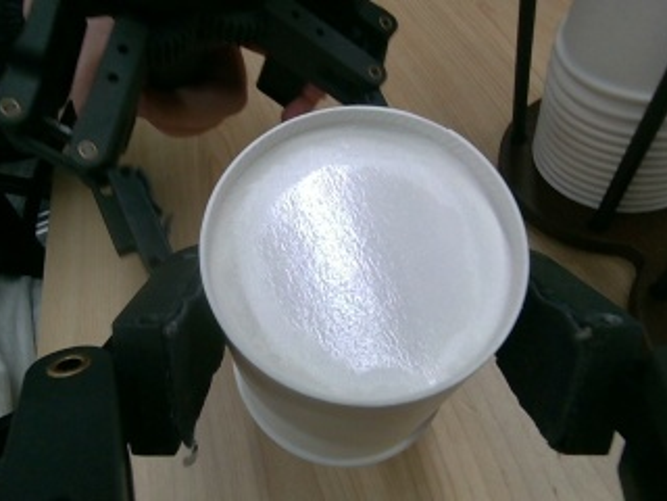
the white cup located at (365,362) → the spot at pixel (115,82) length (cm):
11.6
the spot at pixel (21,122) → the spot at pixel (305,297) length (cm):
10.4
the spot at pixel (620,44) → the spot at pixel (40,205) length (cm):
36.4
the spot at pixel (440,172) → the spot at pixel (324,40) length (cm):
9.2
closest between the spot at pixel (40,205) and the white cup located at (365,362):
white cup located at (365,362)
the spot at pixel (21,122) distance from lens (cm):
12.3
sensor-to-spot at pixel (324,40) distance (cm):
15.7
